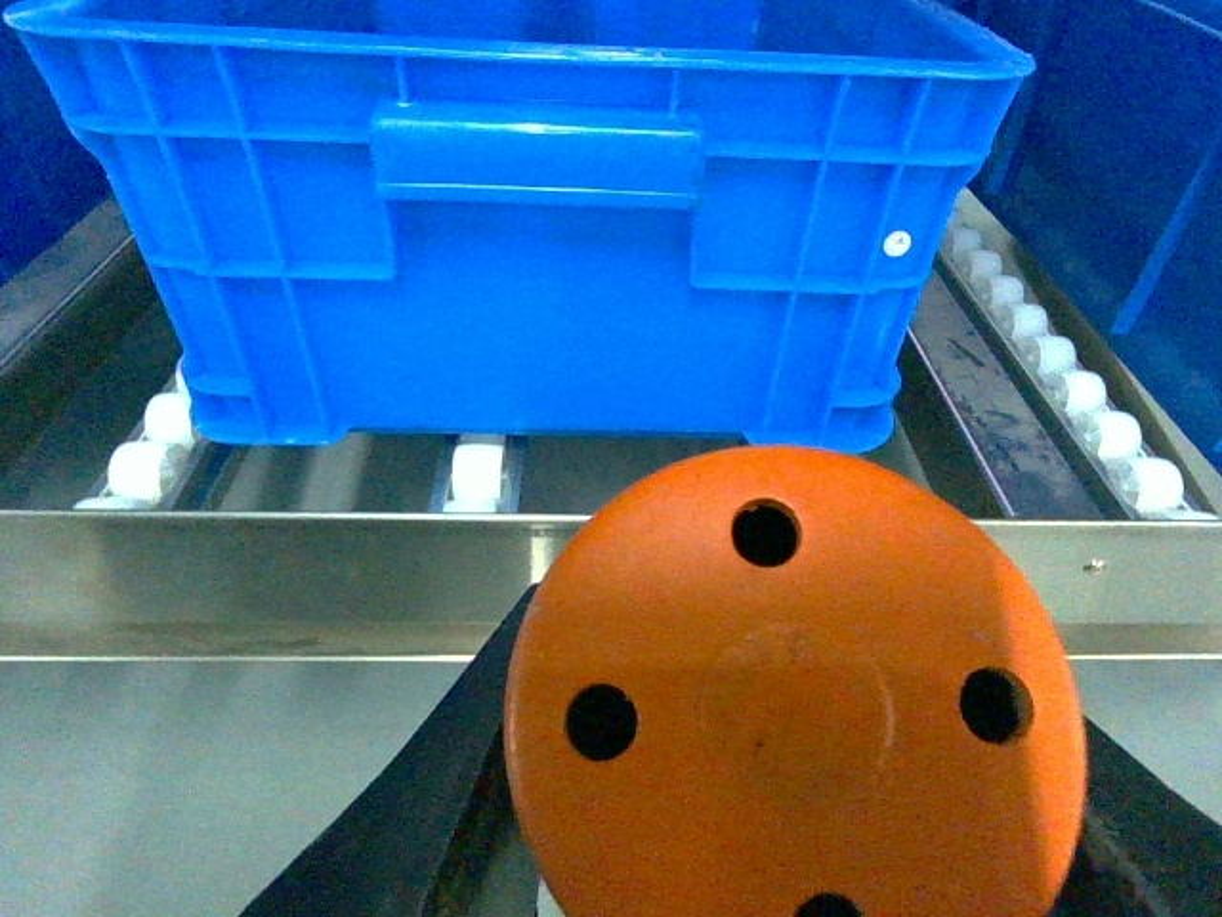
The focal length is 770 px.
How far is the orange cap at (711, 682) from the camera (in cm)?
6.6
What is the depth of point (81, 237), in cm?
44.1
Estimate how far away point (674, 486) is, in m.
0.068
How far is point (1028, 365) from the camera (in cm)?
40.2
